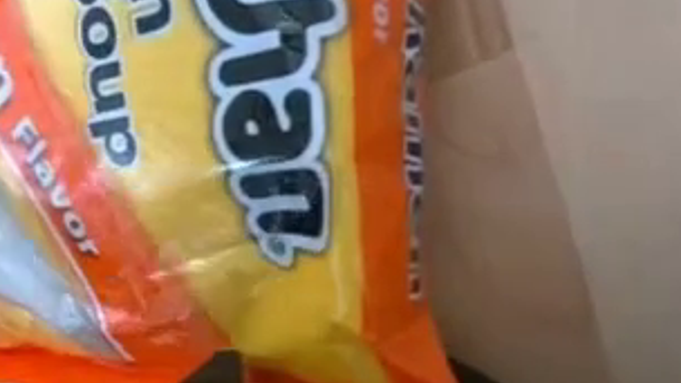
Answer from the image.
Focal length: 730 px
**Question:** Estimate the distance between the camera and the spot at column 151, row 36. Use centimetres. Roughly is fine. Say it as you would aloud.
**Answer:** Nine centimetres

**Question:** What is the distance between the camera and the spot at column 148, row 10 (centimetres)? Roughly is fine. Say it as you would aloud.
**Answer:** Nine centimetres

**Question:** From the spot at column 151, row 36, how far is the spot at column 637, row 325 (centimetres)? Roughly is fine. Say it as you would aloud.
**Answer:** Seven centimetres

